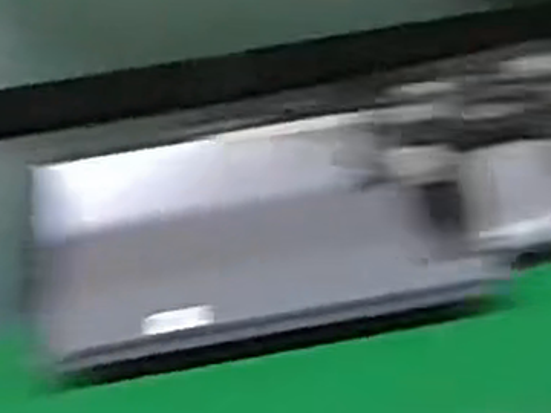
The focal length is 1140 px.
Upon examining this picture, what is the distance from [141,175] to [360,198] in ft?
0.430

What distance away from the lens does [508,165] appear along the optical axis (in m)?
0.666

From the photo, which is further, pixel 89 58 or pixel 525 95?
pixel 89 58

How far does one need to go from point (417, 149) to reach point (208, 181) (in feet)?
0.415

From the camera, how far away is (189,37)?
40.13 inches

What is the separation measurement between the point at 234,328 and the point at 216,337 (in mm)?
11

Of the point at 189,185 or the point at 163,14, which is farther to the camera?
the point at 163,14

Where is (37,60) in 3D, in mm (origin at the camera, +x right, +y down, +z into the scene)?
(-207, -128, 1019)

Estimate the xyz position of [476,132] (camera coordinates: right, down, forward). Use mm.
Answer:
(122, -45, 683)

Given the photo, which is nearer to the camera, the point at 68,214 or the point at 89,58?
the point at 68,214

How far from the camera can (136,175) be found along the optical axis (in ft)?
2.265

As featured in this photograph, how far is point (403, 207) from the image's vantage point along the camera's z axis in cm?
67.0

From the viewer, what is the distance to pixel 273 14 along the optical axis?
1.007 meters

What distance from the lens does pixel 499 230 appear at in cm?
64.7

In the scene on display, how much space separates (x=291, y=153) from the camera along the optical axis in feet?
2.276

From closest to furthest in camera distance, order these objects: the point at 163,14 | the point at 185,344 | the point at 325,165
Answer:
the point at 185,344 → the point at 325,165 → the point at 163,14

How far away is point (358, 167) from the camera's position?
0.687 metres

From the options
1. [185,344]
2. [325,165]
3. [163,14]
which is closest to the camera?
[185,344]

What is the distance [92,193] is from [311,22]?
15.00 inches

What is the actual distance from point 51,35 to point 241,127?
1.195 ft

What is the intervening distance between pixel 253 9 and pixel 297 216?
1.246 ft

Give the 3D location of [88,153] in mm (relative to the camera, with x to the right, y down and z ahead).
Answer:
(-114, -32, 711)

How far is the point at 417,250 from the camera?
65.6 centimetres
